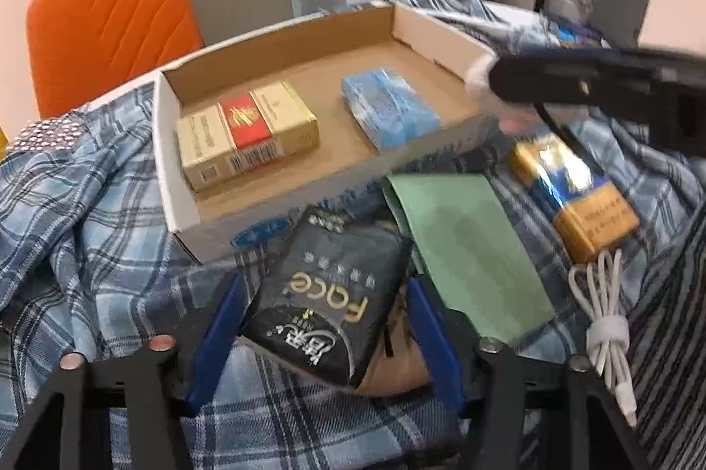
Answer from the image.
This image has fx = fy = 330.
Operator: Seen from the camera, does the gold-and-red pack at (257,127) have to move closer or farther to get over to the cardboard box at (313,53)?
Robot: Farther
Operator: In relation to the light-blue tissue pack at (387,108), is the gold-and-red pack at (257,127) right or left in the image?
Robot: Left
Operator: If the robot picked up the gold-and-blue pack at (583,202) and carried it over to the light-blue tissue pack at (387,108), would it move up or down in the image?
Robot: Up
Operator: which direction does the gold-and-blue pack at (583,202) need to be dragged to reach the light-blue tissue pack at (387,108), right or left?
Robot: Left
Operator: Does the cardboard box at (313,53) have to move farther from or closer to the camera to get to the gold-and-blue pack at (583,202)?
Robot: Closer
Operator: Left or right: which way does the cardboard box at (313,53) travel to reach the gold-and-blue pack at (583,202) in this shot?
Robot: Right
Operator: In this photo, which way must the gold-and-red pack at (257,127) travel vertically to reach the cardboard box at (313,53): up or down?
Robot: Up
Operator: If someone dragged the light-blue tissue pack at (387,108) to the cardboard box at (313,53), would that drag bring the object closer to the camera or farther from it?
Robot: Farther
